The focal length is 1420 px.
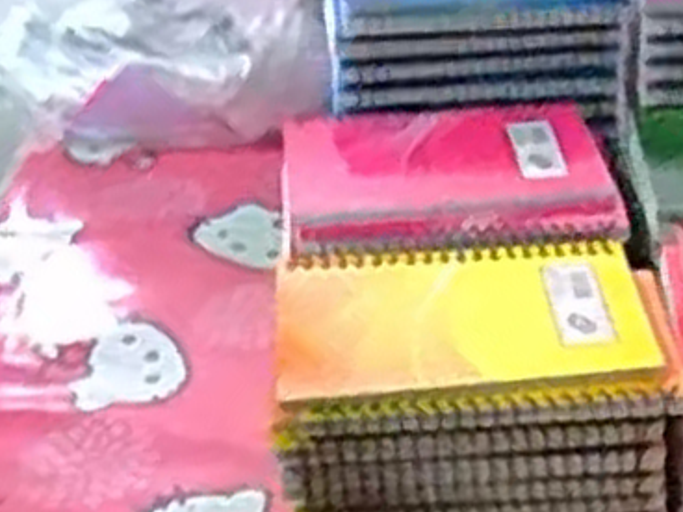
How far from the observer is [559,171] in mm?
593

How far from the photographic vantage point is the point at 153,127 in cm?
98.1

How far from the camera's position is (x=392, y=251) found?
54.6cm

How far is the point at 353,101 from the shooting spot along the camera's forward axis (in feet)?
2.110

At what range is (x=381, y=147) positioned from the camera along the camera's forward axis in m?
0.629

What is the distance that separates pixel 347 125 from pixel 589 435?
8.51 inches

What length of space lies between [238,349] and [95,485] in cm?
12.3

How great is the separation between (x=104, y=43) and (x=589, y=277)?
0.549 m

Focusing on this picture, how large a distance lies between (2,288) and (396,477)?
44.6 centimetres

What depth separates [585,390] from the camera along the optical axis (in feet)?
1.558

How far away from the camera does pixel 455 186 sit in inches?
23.81

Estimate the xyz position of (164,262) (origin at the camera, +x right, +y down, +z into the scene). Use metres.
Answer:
(-0.108, 0.003, 0.907)

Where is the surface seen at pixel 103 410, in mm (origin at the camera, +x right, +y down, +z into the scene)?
(-125, 82, 791)

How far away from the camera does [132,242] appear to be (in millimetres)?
923

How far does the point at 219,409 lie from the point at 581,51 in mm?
281

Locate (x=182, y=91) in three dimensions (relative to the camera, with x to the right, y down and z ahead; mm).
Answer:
(-103, -110, 962)

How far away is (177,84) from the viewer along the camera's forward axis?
0.962m
